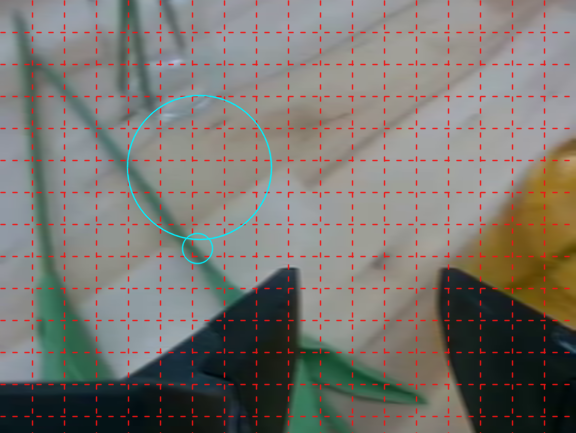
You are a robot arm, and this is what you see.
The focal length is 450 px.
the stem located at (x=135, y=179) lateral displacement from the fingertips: left: 10.8 cm
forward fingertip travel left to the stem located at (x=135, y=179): 12.4 cm
